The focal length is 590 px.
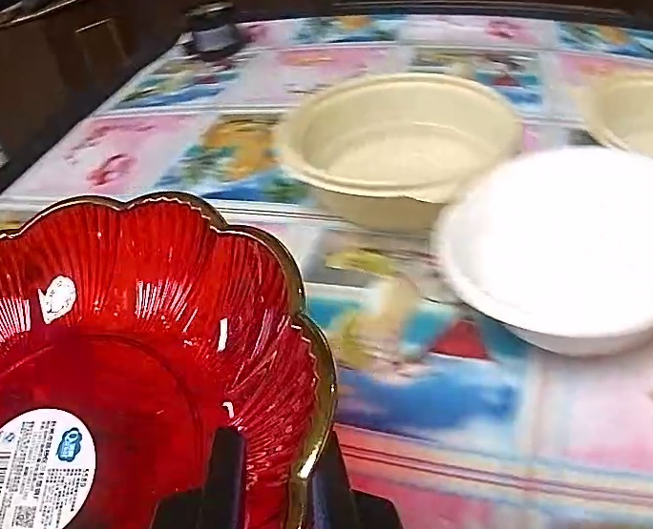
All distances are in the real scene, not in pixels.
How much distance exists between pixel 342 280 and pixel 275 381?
18.1 cm

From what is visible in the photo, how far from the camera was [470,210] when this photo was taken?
0.933 feet

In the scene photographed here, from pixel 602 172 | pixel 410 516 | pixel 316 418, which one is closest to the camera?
pixel 316 418

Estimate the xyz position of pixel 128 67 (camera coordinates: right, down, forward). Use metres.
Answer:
(-0.239, -0.248, 0.669)

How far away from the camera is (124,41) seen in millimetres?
1492

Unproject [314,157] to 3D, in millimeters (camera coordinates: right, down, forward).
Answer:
(-7, -69, 374)

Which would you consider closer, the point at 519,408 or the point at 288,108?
the point at 519,408

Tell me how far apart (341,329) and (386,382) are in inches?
1.60

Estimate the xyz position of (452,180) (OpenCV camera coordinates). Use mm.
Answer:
(63, -42, 290)

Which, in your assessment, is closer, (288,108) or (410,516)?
(410,516)

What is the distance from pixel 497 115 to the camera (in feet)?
1.144

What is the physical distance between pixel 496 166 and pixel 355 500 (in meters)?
0.238

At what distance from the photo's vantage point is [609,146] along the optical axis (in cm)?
30.7

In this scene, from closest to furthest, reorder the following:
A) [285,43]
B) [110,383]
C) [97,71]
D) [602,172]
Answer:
[110,383]
[602,172]
[285,43]
[97,71]

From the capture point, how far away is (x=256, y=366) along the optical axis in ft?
0.480

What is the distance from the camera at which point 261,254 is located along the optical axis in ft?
0.505

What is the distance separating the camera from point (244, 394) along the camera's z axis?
5.75 inches

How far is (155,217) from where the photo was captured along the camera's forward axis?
0.175m

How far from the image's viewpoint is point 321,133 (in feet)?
1.262

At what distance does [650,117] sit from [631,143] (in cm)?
2.8

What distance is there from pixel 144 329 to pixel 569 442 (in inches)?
6.85

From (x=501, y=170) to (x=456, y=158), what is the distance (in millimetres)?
98

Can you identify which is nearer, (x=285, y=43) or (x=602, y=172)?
(x=602, y=172)
